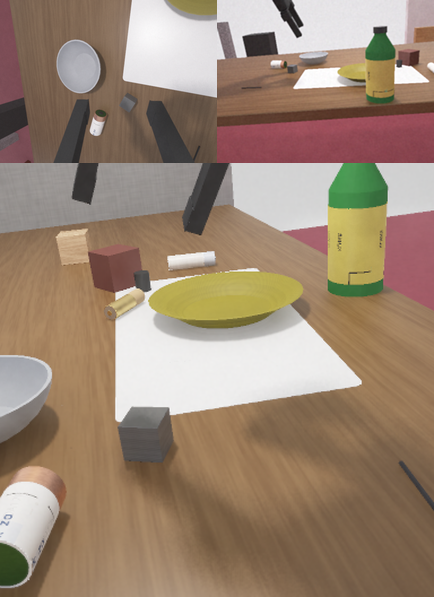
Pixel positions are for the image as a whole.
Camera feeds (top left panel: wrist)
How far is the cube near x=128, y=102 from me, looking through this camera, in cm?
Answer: 25.7 cm
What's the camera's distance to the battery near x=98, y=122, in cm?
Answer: 29.6 cm
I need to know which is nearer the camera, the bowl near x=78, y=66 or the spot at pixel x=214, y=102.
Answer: the spot at pixel x=214, y=102
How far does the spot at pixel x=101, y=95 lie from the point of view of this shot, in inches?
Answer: 12.4 in
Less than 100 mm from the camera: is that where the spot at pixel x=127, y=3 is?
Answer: no
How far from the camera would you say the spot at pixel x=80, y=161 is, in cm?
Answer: 40.0 cm
